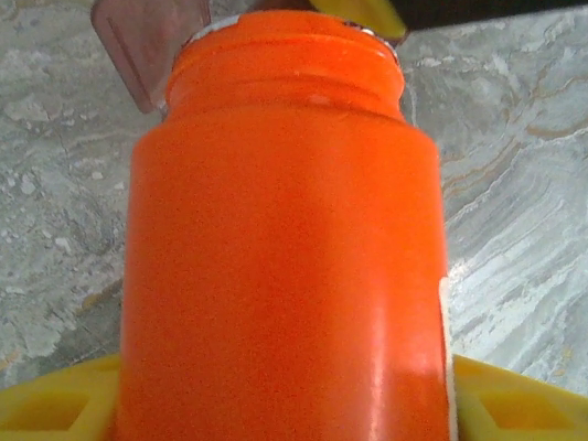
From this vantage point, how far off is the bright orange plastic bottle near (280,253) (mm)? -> 57 mm.
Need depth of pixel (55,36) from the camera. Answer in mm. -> 121 mm.
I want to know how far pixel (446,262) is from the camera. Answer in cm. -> 7.1 cm.
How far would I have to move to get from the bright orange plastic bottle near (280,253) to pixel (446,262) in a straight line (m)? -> 0.030 m.
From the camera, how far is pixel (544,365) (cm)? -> 16.5 cm.
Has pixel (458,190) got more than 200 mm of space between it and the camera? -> No.
